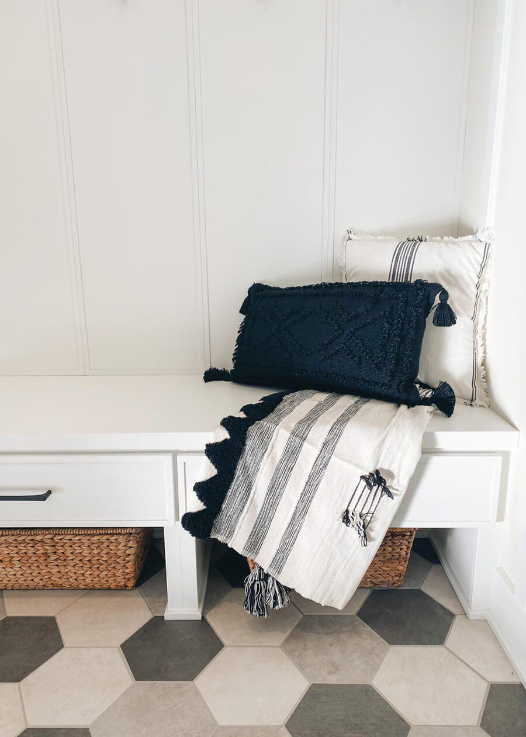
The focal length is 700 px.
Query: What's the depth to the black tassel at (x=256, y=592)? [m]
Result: approx. 1.58 metres
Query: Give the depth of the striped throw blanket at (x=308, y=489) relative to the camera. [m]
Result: approx. 1.52 metres
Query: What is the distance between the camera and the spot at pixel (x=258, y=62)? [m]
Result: approx. 1.88 metres
